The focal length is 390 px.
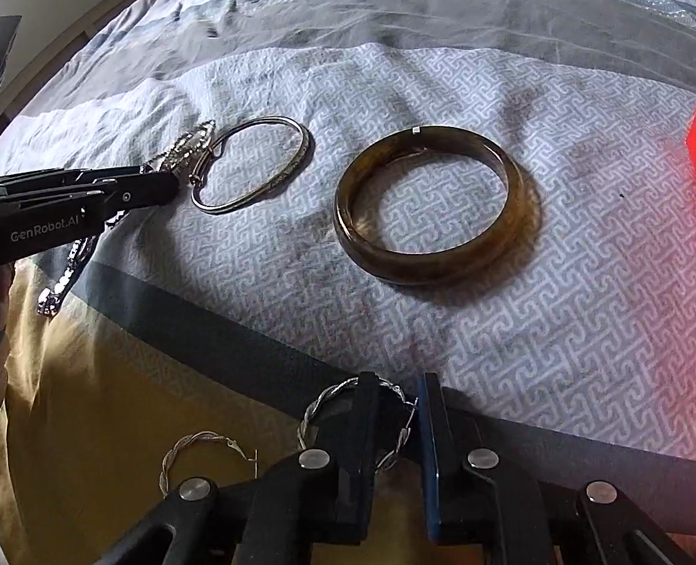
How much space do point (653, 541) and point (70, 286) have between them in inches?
10.77

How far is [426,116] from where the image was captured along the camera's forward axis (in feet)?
0.553

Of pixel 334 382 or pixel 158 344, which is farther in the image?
pixel 158 344

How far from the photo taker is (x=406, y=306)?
12.5 centimetres

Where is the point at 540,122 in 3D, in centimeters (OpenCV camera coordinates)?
(8.4, -7.2, 14.6)

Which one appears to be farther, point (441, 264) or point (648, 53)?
point (648, 53)

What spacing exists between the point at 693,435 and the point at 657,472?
0.054 feet

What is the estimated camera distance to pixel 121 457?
0.410 ft

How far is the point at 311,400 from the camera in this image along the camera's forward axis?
0.118 meters

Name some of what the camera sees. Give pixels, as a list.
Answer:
- twisted silver hoop [326, 404]

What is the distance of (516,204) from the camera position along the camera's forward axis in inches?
4.92

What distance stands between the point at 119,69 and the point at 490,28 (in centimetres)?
48.7

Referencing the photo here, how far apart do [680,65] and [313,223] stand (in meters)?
0.243

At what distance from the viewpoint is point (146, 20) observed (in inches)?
22.64

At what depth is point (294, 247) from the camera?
0.149 metres

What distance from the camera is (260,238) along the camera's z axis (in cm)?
15.6

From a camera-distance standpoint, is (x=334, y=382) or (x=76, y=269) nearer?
(x=334, y=382)

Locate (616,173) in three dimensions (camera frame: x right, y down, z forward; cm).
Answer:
(10.5, -4.4, 12.1)
